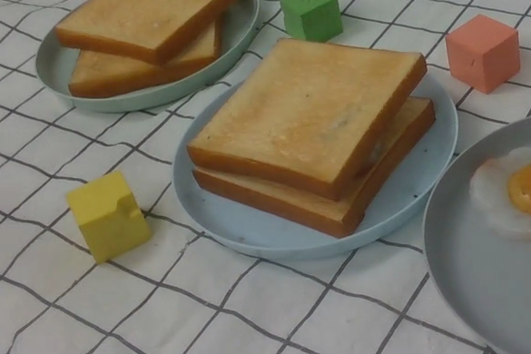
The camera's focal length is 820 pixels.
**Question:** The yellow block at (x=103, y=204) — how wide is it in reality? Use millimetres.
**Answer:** 36

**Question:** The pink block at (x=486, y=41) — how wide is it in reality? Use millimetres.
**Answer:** 55

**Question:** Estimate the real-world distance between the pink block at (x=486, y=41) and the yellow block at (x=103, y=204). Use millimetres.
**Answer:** 268

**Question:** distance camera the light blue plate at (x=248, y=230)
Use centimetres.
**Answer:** 50.6

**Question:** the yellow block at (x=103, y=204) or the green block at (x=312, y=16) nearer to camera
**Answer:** yellow block

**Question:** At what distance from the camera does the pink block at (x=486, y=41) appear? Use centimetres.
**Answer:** 55.6

